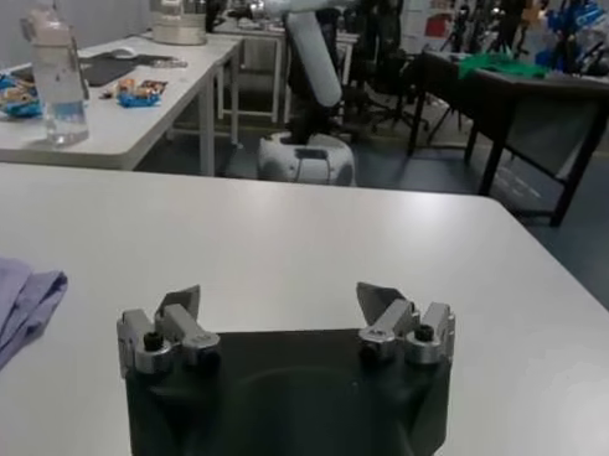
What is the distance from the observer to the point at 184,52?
1839mm

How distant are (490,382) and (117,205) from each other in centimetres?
46.8

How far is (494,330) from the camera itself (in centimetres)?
38.7

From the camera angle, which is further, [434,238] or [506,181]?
[506,181]

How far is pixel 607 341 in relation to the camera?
388mm

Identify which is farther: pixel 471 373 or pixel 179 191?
pixel 179 191

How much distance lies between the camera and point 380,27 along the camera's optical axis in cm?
356.4

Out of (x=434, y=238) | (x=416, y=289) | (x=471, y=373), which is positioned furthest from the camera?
(x=434, y=238)

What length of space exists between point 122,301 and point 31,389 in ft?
0.34

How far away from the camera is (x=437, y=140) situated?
11.817 feet

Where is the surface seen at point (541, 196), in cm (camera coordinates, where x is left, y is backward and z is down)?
(-153.9, -271.9, -20.6)

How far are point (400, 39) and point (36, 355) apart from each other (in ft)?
13.09

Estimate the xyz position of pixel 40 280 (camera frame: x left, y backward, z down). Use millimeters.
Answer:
(253, -382, 50)

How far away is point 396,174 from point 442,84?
64.5 centimetres

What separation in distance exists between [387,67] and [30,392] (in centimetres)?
369.7

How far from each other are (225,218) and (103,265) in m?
0.16

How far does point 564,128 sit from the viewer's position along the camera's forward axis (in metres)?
2.24

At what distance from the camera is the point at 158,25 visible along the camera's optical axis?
203.5cm

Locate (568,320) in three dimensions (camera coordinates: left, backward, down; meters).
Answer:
(-0.260, -0.411, 0.091)

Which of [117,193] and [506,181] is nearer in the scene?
[117,193]

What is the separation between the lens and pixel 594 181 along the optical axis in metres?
3.13

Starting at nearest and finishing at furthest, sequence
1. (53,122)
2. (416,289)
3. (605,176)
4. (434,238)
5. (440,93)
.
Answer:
(416,289), (434,238), (53,122), (440,93), (605,176)

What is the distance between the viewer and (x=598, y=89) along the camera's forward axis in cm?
200.6
